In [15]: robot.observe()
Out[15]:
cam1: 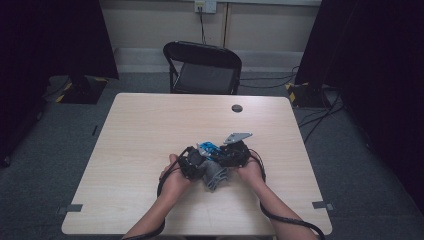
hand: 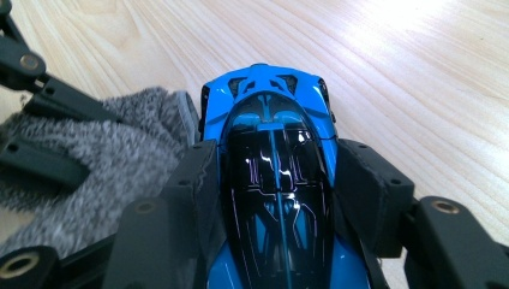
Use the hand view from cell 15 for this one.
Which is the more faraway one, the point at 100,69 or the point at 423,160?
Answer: The point at 100,69
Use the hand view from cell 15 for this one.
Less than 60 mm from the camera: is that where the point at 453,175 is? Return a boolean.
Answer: False
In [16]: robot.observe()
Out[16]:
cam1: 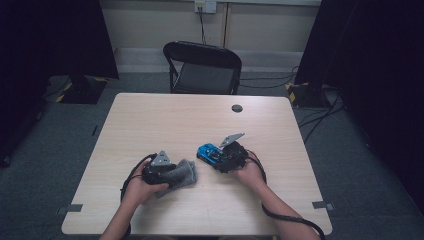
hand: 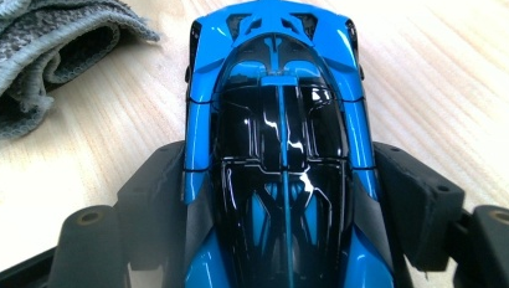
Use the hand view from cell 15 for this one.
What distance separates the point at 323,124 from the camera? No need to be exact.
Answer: 120 mm
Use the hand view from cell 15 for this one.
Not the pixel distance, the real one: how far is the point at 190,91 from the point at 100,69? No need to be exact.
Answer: 74 mm
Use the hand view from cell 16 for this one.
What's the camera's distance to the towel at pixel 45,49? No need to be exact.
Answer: 96 mm
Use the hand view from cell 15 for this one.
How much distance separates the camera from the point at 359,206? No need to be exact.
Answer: 76 mm
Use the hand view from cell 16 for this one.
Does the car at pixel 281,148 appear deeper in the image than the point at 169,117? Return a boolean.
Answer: False
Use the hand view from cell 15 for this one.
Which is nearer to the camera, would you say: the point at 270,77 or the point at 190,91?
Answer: The point at 270,77
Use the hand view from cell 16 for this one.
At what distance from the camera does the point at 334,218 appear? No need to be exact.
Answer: 68 mm
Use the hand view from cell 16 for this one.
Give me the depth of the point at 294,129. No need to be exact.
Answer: 73 mm
